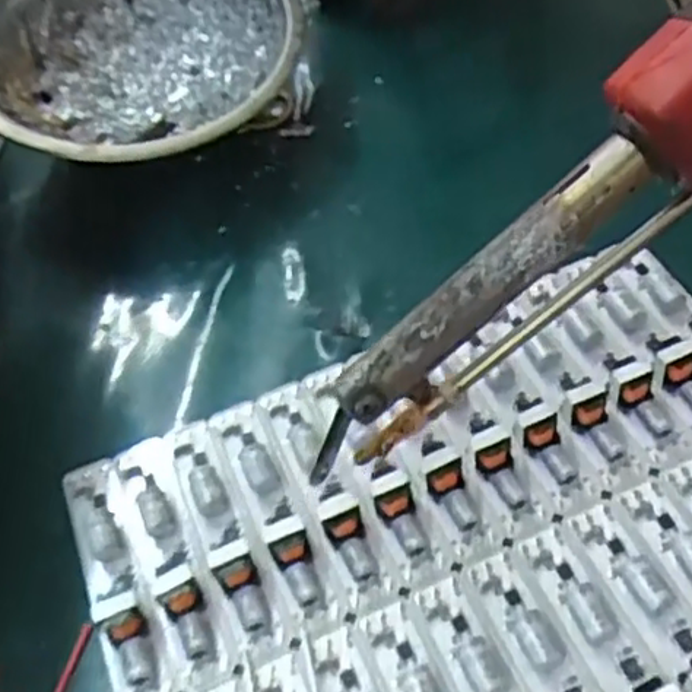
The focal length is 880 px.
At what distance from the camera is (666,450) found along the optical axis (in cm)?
23.8

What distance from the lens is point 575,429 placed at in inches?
9.64

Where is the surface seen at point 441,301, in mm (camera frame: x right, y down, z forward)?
(21, -10, 193)

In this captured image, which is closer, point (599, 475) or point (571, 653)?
point (571, 653)

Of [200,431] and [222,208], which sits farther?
[222,208]

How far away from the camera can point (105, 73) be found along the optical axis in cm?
36.1

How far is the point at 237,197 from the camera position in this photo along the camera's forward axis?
331mm

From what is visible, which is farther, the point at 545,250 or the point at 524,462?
the point at 524,462

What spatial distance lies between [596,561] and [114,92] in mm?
256

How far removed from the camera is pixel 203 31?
37.1 cm

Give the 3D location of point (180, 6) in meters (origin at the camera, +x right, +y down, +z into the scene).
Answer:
(-0.072, -0.148, 0.382)

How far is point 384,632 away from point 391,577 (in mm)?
15

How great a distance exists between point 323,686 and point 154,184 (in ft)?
0.633

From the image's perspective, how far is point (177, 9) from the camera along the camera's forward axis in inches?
15.01

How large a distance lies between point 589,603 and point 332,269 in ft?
0.467

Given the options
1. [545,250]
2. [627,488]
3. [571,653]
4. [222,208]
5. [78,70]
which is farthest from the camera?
[78,70]

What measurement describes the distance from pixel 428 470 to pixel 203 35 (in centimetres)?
22.7

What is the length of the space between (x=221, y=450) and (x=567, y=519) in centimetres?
10.0

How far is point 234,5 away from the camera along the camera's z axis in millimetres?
375

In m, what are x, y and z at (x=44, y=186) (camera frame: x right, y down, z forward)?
(-0.118, -0.063, 0.347)

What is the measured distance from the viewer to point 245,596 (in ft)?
0.735

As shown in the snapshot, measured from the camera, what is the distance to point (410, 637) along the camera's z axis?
21.8 cm

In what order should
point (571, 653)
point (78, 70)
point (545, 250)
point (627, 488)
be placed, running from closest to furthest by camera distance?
point (545, 250) < point (571, 653) < point (627, 488) < point (78, 70)
